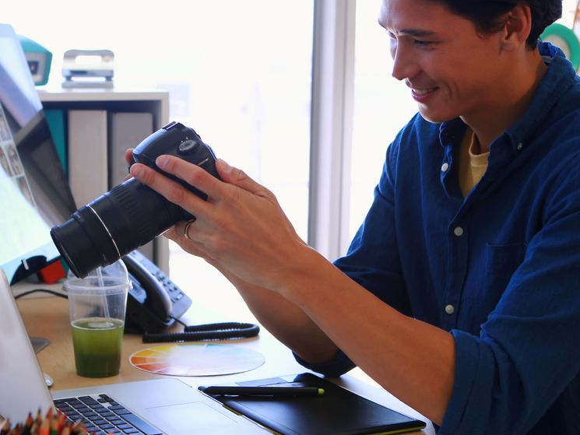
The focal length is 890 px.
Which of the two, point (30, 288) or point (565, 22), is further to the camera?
point (565, 22)

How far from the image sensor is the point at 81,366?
114 cm

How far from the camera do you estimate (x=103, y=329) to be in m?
1.14

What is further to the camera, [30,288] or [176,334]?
[30,288]

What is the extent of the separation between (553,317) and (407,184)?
41cm

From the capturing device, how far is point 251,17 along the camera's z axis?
2804 mm

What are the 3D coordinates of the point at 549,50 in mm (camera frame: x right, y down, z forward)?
(343, -221, 1187)

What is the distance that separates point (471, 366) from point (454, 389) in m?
0.03

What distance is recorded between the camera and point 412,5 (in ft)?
3.46

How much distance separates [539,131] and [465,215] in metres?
0.14

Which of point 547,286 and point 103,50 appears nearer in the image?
point 547,286

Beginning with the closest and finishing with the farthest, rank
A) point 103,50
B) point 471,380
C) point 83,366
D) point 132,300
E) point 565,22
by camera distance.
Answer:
point 471,380, point 83,366, point 132,300, point 103,50, point 565,22

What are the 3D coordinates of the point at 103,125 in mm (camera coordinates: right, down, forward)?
(-378, -186, 1798)

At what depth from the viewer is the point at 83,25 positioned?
2541 mm

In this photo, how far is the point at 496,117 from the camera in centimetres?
116

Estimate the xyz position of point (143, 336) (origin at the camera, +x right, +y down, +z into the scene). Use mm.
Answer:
(-218, 177, 1324)

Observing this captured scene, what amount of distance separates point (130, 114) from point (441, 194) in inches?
32.2

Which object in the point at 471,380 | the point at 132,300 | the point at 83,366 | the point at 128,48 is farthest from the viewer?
the point at 128,48

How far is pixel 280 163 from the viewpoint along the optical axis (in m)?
3.01

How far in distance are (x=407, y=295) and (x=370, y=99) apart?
1.80m

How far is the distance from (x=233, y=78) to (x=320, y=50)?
0.30 meters

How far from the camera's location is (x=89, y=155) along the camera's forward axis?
1795 millimetres

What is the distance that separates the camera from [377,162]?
3.12m
